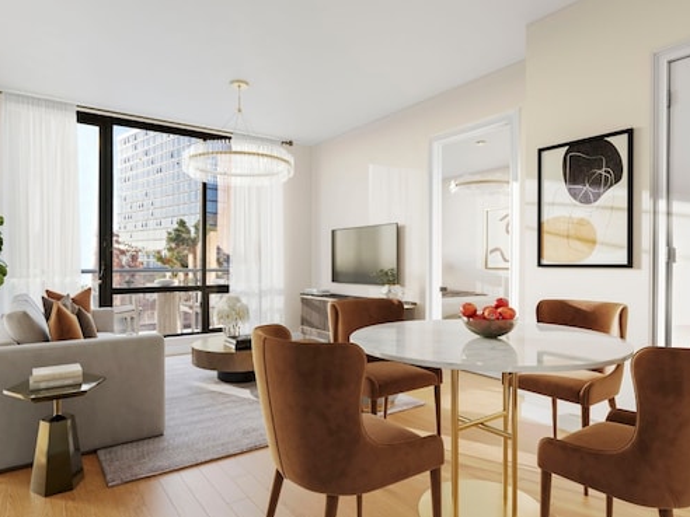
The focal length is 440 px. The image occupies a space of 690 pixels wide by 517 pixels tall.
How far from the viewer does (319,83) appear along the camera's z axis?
435cm

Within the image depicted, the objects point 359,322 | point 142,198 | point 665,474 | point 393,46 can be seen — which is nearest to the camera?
point 665,474

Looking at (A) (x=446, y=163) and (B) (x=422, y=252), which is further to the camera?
(A) (x=446, y=163)

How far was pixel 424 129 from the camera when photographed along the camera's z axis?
4874mm

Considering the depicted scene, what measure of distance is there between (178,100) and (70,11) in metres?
1.67

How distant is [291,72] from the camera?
4058 millimetres

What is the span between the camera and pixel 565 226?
10.1ft

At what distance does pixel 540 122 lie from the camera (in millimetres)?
3261

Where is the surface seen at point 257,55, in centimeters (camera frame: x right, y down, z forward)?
(-74, -170, 371)

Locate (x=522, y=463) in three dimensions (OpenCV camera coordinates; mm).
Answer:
(1007, 1170, 2573)

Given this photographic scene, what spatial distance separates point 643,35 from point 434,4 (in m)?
1.26

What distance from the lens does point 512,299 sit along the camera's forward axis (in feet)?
13.4

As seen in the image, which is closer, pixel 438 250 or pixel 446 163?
pixel 438 250

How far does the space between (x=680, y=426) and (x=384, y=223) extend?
4217 millimetres

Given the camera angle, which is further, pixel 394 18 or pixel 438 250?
pixel 438 250

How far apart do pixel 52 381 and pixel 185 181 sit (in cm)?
400

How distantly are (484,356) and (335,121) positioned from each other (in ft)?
14.9

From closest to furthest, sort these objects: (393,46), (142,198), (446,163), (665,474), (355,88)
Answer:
(665,474) → (393,46) → (355,88) → (142,198) → (446,163)

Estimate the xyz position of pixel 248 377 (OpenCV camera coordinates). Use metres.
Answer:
(-0.90, 1.11, 4.09)

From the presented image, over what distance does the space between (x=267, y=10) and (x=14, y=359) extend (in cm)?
268

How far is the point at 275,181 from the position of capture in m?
4.49

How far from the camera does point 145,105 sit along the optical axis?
4.78 metres

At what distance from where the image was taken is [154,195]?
5.46 m
